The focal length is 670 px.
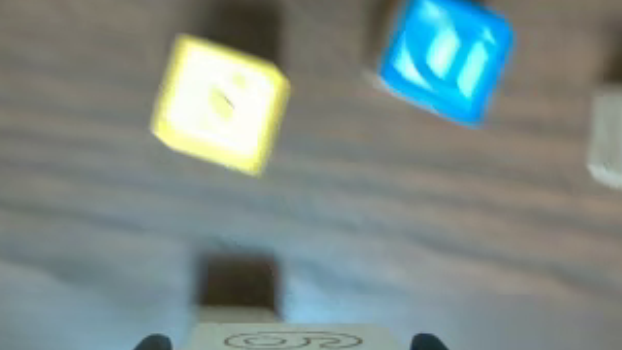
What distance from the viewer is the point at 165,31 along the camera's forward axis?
21.2 centimetres

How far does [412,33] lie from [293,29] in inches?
1.74

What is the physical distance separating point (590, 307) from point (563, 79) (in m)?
0.081

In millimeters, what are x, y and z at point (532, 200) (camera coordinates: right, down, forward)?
(75, 8, 231)

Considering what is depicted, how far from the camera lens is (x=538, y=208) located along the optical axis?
232 mm

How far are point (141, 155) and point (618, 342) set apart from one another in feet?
0.586

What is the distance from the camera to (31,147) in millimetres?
216

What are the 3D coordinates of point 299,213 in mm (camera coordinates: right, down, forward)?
(-4, 13, 226)

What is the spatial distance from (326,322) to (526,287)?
0.070 meters

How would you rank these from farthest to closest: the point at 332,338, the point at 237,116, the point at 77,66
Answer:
the point at 77,66
the point at 237,116
the point at 332,338

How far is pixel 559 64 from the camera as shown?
0.732 feet

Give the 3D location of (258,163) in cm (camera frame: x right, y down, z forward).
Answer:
(-1.8, -0.4, 22.2)

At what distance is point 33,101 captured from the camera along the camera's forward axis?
0.213m

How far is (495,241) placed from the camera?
9.18 inches

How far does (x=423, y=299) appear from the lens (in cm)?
23.5

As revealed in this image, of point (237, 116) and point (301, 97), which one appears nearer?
point (237, 116)

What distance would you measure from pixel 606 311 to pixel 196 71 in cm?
16.5

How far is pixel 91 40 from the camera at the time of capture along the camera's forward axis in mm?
210

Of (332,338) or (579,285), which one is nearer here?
(332,338)

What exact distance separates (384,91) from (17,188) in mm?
125

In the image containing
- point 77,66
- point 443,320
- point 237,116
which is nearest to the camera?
point 237,116

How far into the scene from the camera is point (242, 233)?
0.742 ft
